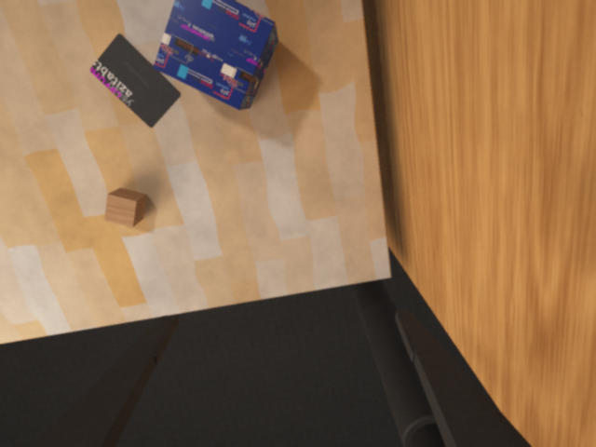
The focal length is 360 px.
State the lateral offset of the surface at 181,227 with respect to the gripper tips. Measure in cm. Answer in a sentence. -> The lateral move that lines the hand up with the surface at 181,227 is 14.5 centimeters left.
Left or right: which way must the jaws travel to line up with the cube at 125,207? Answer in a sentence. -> To line up with the cube at 125,207, the gripper must shift left.
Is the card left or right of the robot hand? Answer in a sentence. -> Horizontally, the card is offset from the gripper to the left.
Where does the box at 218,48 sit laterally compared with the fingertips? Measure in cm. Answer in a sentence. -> Seen from the wrist camera, the box at 218,48 is offset from the fingertips by 6.4 centimeters left.
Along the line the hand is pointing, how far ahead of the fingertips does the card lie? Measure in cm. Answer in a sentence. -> Depth-wise, along the approach, the card lies in front of the fingers by 28.0 centimeters.
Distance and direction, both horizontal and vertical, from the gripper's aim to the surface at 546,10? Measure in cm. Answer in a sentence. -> Along its own axes, the gripper should go toward the surface at 546,10 by 11.7 centimeters right and 13.5 centimeters up.
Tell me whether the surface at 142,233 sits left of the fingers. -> yes
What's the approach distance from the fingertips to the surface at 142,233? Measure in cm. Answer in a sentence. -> The remaining forward travel before the fingers are even with the surface at 142,233 is 27.1 centimeters.
